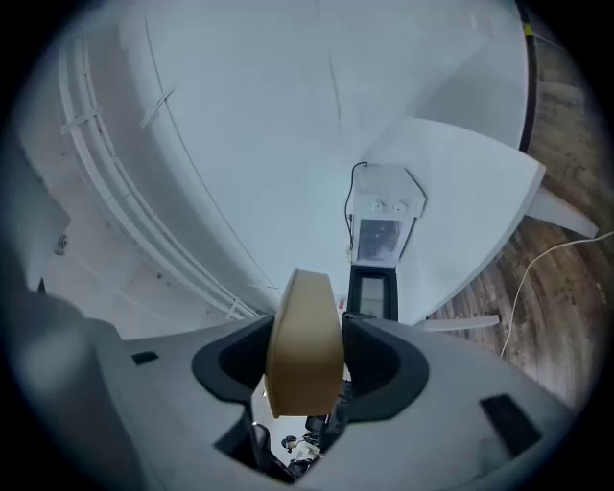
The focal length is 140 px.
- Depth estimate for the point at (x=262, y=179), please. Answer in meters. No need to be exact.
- Roughly 0.94 m.
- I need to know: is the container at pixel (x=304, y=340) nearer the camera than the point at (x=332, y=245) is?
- Yes.
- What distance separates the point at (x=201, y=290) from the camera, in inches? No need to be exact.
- Its depth is about 71 in.
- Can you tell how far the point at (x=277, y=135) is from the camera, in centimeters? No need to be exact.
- 69 cm or so.
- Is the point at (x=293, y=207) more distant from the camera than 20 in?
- Yes.
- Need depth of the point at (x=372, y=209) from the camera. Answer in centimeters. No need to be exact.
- That's 50 cm.
